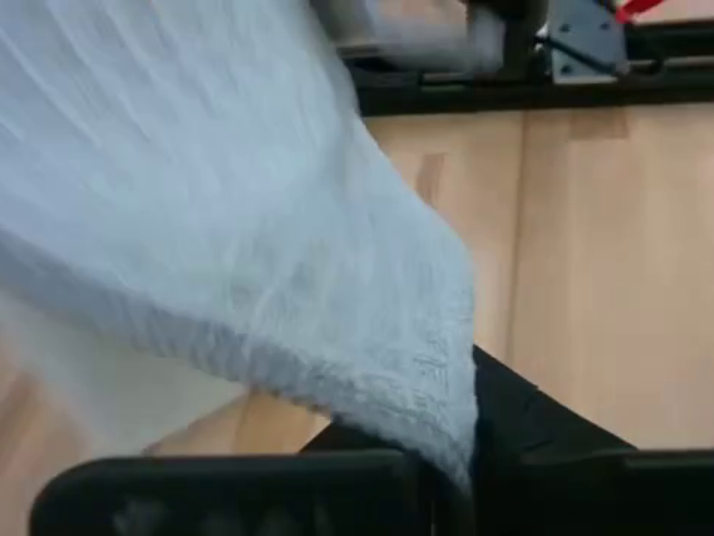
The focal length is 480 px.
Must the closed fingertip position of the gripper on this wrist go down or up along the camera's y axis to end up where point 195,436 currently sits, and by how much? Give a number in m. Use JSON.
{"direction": "down", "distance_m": 0.076}

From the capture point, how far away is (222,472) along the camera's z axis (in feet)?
0.12

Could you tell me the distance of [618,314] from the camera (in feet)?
0.84

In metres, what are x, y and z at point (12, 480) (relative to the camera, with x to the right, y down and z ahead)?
(-0.196, 0.121, 0.293)

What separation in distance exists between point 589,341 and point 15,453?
1.111 feet

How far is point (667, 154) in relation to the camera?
312 millimetres

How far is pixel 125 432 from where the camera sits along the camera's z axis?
27.1 cm

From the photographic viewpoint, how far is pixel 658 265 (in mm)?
266

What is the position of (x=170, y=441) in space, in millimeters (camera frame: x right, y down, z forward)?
(-104, 97, 281)

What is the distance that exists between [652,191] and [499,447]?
0.30 m

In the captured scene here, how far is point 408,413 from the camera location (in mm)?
67

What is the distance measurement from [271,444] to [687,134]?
1.111 ft

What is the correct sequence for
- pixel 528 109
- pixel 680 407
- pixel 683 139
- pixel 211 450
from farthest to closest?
1. pixel 528 109
2. pixel 683 139
3. pixel 211 450
4. pixel 680 407

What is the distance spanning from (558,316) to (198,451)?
0.21 metres

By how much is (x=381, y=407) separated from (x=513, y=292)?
0.753ft

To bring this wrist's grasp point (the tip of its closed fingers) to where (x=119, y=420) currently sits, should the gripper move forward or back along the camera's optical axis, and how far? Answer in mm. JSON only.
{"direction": "forward", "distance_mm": 158}

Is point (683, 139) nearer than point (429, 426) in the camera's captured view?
No

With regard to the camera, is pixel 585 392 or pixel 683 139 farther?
pixel 683 139

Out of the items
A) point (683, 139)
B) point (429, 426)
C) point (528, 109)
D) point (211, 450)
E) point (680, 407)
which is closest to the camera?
point (429, 426)

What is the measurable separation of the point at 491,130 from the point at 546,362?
0.20 meters

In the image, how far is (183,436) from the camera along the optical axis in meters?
0.28

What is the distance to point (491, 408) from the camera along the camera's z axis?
7.0 cm

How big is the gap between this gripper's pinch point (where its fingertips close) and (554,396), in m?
0.16

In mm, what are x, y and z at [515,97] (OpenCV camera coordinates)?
(124, -133, 366)

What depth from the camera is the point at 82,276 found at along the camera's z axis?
0.08 m

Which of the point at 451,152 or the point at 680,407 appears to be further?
the point at 451,152

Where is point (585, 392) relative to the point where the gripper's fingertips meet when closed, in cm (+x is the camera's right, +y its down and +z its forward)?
(9.6, 4.5, 12.9)
